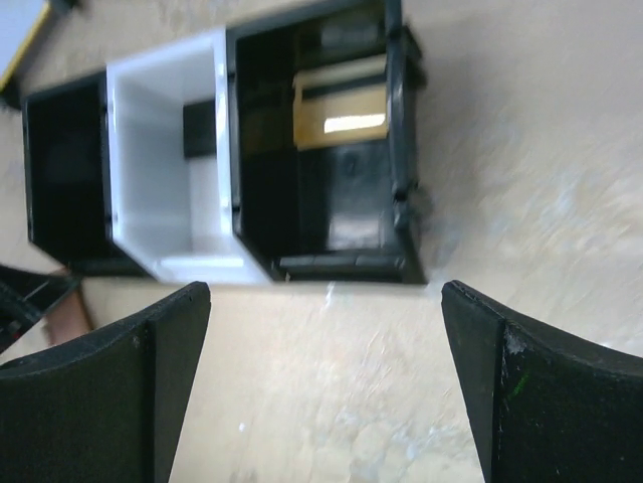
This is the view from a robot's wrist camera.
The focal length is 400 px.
> How much distance separates the camera from the surface at (99, 55)?
A: 292 mm B: 433 mm C: 198 mm
B: 433 mm
> How much distance separates the camera from the surface at (185, 209)?
A: 581 mm B: 909 mm C: 372 mm
C: 372 mm
> How much distance separates the camera from the surface at (285, 50)?
A: 1016 mm B: 275 mm C: 529 mm D: 143 mm
B: 275 mm
> How much distance separates the camera from the surface at (483, 195)?
A: 272 mm B: 1176 mm C: 566 mm
A: 272 mm
> How much distance separates the camera from the surface at (465, 289)?
A: 63 mm B: 15 mm C: 30 mm D: 131 mm
D: 131 mm
> How much distance separates the camera from the surface at (349, 245)?
A: 623 mm B: 315 mm C: 224 mm D: 443 mm
B: 315 mm
